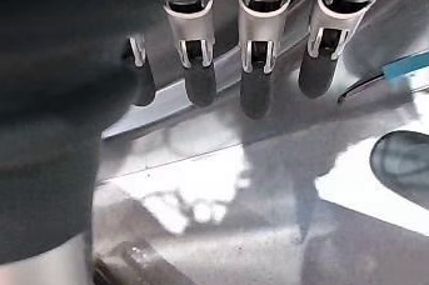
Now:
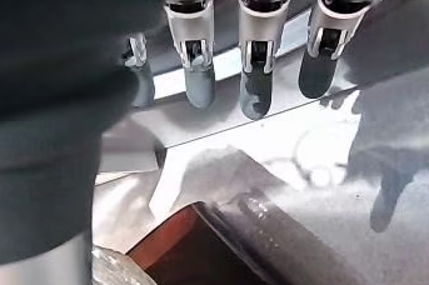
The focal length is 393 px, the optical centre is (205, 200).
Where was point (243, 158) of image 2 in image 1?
[129, 207]
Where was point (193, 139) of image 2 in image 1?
hidden
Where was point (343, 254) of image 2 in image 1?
out of view
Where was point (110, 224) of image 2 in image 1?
out of view
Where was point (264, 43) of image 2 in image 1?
on the gripper
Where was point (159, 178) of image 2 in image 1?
hidden
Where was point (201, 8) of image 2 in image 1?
on the gripper
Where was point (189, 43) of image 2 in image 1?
on the gripper
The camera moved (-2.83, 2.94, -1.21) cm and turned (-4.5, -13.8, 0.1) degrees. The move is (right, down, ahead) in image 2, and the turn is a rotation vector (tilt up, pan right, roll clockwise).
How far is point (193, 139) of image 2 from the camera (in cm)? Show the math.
In image 1: hidden, so can't triangulate
Estimated depth: about 68.1 cm
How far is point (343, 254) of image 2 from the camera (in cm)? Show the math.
In image 1: out of view, so can't triangulate
Estimated depth: about 53.0 cm
